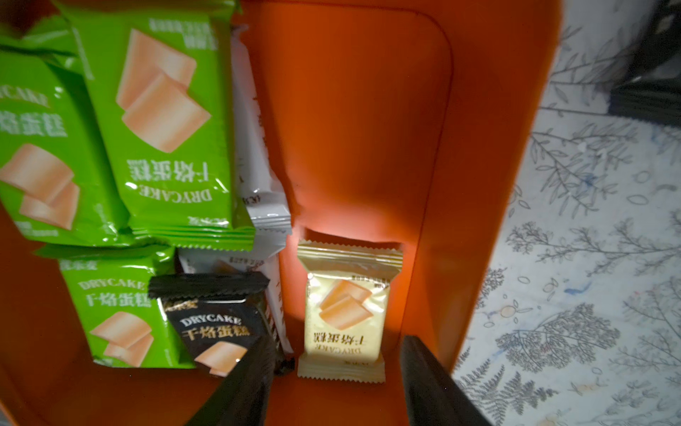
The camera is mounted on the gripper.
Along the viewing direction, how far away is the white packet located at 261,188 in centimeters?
approx. 10.7 centimeters
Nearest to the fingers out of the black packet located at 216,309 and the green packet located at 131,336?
the black packet
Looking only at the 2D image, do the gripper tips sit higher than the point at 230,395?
yes
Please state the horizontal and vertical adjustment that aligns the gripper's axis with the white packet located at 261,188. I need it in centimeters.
3.5 centimeters left, 4.9 centimeters up
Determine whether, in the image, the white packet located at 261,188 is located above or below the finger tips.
above
